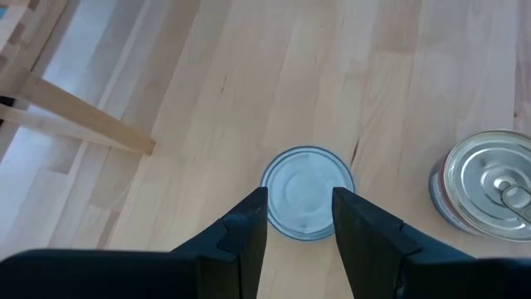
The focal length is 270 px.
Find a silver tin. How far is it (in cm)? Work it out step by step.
Location: (479, 178)
Edges: (479, 133), (479, 234)
Size in pixels = 234 − 133 = 101 px
Actual size ≈ 7.9 cm
Distance = focal length × actual size ÷ size in pixels = 270 × 7.9 ÷ 101 = 21.1 cm
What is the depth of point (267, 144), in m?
0.291
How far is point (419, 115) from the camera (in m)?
0.270
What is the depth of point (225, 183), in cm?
28.8
